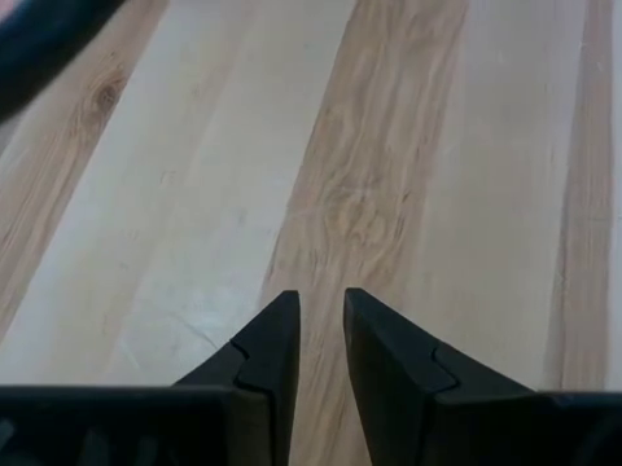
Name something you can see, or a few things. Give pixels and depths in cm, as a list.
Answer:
- grainy wooden tabletop (451,155): 15.5 cm

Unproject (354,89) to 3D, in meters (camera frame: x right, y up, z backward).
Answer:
(0.017, 0.057, -0.169)

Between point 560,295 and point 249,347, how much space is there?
109mm

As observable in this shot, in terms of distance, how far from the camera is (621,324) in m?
0.13

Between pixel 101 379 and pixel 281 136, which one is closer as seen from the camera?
pixel 101 379

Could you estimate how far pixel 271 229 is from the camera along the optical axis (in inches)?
5.96

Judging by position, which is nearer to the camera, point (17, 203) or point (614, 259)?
point (614, 259)

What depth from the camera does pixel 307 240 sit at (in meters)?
0.15

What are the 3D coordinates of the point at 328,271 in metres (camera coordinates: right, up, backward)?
(0.006, -0.013, -0.145)

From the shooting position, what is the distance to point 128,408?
34 millimetres

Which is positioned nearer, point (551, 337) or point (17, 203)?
point (551, 337)

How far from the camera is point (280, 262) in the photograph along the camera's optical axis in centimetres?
14.7

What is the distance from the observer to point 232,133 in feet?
0.55

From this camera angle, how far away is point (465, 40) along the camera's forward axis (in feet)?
0.57

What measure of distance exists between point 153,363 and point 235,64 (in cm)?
12.6

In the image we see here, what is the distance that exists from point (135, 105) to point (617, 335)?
0.637 ft

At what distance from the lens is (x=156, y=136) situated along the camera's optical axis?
17.0 cm

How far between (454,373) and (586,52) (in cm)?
15.9
